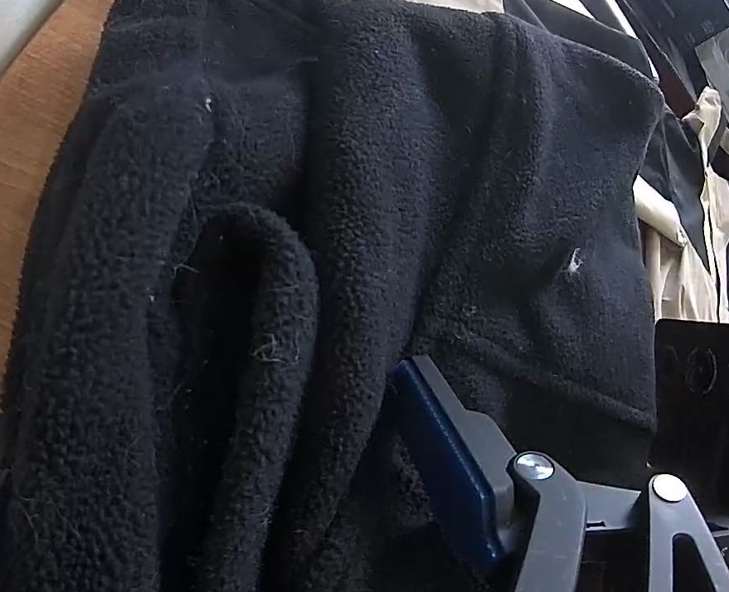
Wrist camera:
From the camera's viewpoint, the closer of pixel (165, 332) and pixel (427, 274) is pixel (165, 332).
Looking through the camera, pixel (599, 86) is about 17.0 cm away.
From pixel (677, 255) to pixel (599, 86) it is 42.2 cm.
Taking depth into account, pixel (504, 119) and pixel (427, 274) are 5.4 cm apart.
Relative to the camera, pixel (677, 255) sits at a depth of 49.6 cm.
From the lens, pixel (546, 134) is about 14.4 cm away.
